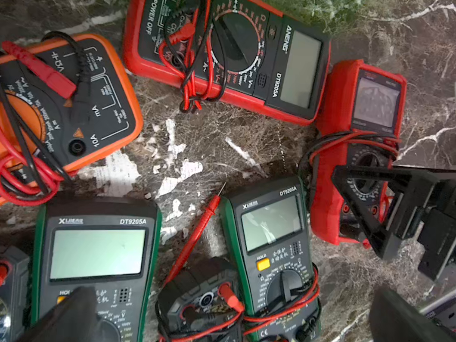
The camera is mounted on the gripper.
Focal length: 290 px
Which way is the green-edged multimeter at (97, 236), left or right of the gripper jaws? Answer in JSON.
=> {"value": "left"}
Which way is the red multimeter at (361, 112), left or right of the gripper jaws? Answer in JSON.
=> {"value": "right"}
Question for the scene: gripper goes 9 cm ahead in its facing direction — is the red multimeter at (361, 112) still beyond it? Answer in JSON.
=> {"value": true}
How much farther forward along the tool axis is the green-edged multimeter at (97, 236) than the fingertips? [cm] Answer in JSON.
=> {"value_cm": 9.9}
